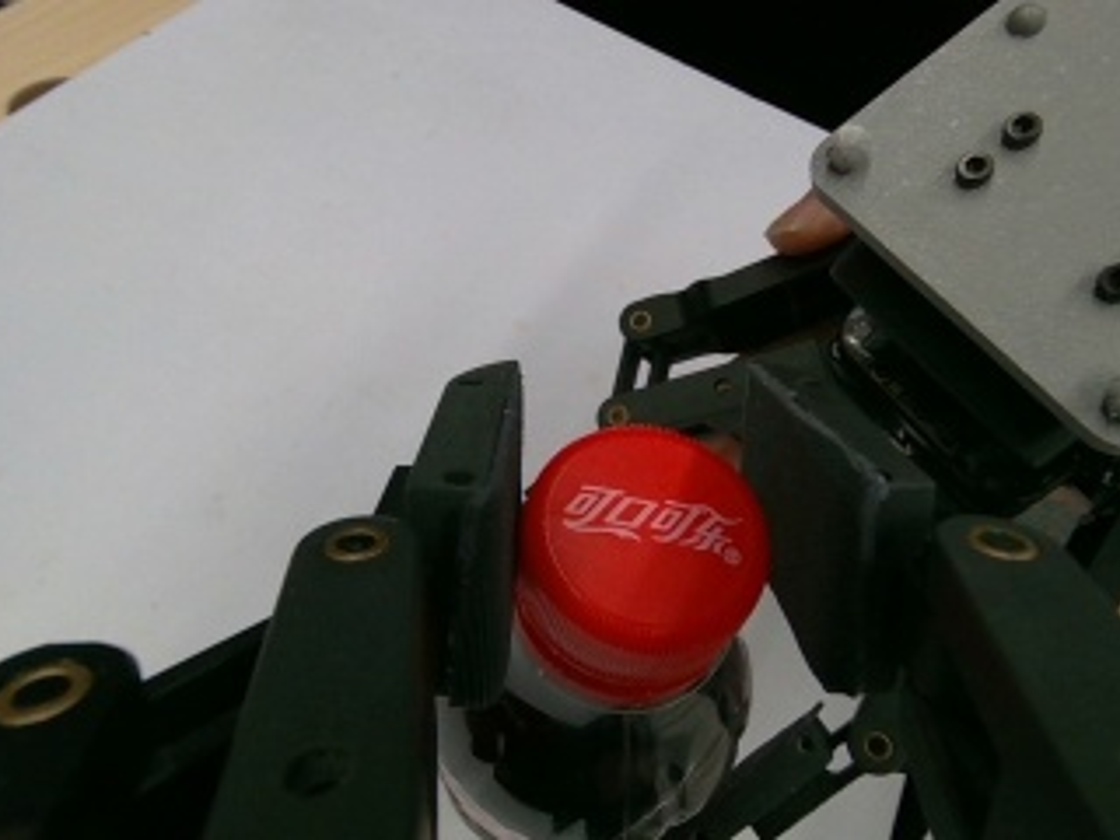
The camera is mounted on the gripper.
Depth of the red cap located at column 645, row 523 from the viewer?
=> 9.1 cm
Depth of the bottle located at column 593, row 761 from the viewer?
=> 12.1 cm
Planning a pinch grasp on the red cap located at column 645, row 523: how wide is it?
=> 3.0 cm
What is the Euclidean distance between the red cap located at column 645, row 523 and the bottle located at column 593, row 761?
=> 5.2 cm
